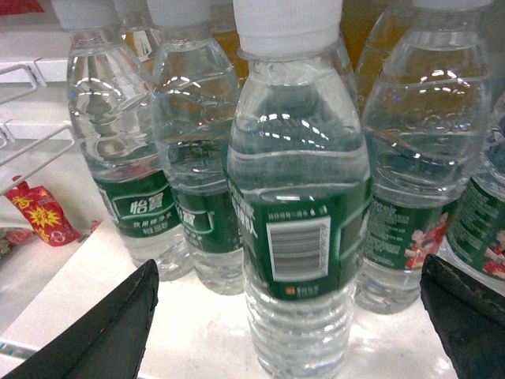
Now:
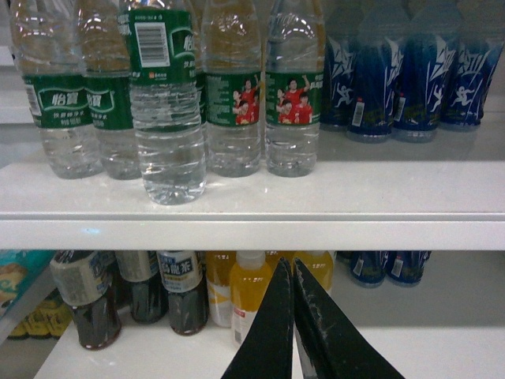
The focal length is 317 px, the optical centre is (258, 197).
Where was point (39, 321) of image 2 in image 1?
hidden
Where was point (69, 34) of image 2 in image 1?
[148, 122]
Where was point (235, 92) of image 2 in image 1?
[417, 231]
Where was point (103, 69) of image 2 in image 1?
[198, 184]
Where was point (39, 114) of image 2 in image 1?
[116, 220]
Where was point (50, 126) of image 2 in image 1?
[131, 235]
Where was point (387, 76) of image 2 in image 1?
out of view
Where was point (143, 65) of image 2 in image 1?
[276, 278]
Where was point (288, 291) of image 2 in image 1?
on the gripper
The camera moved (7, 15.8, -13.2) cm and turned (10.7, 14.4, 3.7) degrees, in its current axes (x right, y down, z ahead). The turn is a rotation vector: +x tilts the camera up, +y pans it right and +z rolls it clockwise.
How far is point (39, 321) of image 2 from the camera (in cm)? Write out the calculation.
Same point in image 1: hidden, so can't triangulate
Estimated depth ≈ 54.5 cm
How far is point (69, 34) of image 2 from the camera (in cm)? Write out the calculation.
Same point in image 1: (148, 122)
Lens distortion: small
Corrected for the turn = (148, 122) rotated by (-10.7, -14.4, -3.7) degrees = (49, 188)
Shift in y = 188 - 34 = 154 px
Pixels from centre = 188 - 197 = -9 px
Depth = (focal length · move down - pixels from centre · move ahead) / shift = (317 · 15.8 - (-9) · (-13.2)) / 154 = (5008.6 - 118.8) / 154 = 4889.8 / 154 = 31.8 cm
